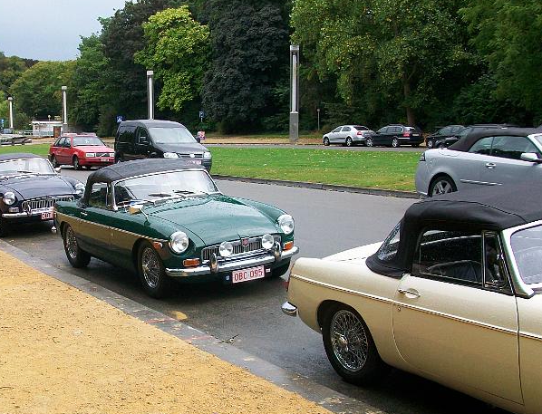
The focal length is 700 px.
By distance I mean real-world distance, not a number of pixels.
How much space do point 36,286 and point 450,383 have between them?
5.54 m

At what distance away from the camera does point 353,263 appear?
5.42 m

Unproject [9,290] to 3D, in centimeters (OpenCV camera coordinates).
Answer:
(-308, 98, 815)

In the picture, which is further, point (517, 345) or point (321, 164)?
point (321, 164)

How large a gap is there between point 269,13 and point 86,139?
1584 inches

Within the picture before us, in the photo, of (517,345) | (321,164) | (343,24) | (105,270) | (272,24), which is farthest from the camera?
(272,24)

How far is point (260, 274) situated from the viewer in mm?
7935

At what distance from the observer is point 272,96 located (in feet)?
232

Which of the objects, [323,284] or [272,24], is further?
[272,24]

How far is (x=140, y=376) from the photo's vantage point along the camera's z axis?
5.15m

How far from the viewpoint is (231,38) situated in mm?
69843

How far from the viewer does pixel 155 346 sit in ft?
19.4

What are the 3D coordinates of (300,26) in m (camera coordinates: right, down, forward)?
(2.35, -14.41, 55.67)

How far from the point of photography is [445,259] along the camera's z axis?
4.66 m

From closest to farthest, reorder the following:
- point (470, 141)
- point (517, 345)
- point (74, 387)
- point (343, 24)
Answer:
point (517, 345) → point (74, 387) → point (470, 141) → point (343, 24)

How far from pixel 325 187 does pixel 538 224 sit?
14803 millimetres

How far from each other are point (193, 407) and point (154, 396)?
34cm

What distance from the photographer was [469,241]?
4501 millimetres

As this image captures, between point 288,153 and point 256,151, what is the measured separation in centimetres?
386

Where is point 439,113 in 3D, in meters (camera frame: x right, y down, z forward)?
(12.82, -7.13, 53.78)

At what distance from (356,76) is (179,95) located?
30.5 meters

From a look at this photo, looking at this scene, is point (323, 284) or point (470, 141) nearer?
point (323, 284)

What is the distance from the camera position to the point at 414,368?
4.73 metres
